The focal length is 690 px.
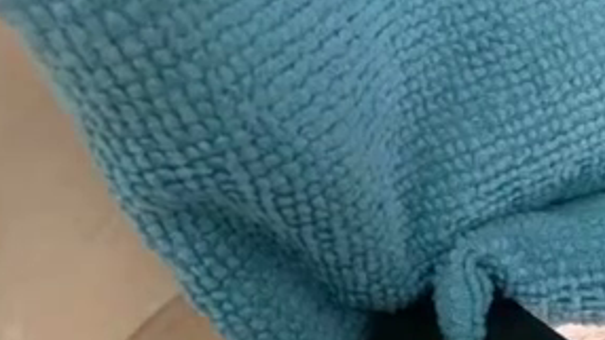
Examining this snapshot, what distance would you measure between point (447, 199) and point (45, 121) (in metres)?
0.057

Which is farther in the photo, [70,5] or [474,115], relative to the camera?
[474,115]

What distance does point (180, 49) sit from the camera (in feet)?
0.284

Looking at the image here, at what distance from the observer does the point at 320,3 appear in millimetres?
92

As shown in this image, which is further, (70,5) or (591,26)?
(591,26)

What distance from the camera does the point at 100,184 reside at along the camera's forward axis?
0.091 meters

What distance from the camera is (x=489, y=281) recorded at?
0.326ft

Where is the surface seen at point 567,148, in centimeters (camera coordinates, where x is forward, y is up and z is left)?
(10.6, 0.3, -4.3)

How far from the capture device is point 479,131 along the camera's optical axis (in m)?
0.104

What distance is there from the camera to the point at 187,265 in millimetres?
93

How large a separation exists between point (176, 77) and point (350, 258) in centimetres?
3.6

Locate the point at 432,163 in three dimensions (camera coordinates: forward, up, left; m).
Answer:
(0.103, 0.001, -0.020)

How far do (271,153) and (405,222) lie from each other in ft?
0.080

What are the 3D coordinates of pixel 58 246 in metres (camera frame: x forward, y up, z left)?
(0.092, -0.010, 0.031)

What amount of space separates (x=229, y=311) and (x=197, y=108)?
29mm

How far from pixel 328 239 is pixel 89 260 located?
32mm

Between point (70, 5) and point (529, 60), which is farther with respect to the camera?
point (529, 60)

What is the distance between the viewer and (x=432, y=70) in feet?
0.334

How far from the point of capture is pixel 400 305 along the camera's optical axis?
103 millimetres

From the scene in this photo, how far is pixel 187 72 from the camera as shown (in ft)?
0.286
